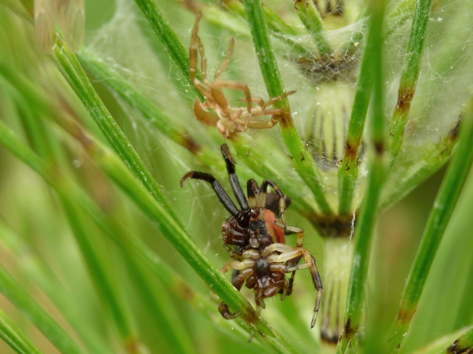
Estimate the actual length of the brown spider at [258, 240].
0.012 m.

